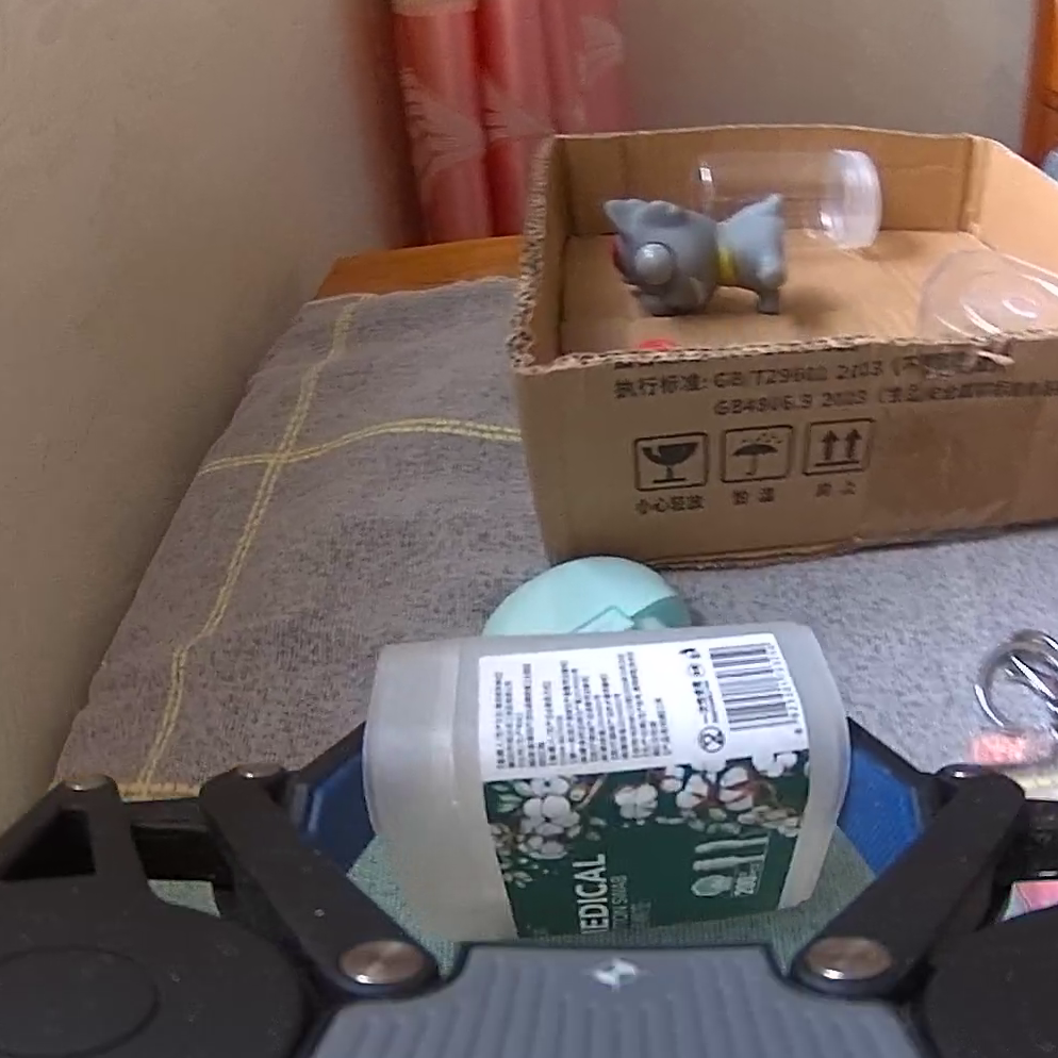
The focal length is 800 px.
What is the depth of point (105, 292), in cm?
25.8
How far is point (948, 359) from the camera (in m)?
0.201
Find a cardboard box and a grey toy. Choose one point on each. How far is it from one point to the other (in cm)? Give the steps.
Cardboard box: at (810, 428), depth ≈ 21.4 cm
Grey toy: at (674, 254), depth ≈ 30.1 cm
Offset in the image plane ≈ 8.8 cm
Depth offset = 30.1 - 21.4 = 8.7 cm
Distance = √(offset in the image plane² + depth offset²) = √(8.8² + 8.7²) = 12.4 cm
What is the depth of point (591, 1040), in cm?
5.2
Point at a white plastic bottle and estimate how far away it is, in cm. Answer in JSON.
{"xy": [597, 783], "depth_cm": 11.9}
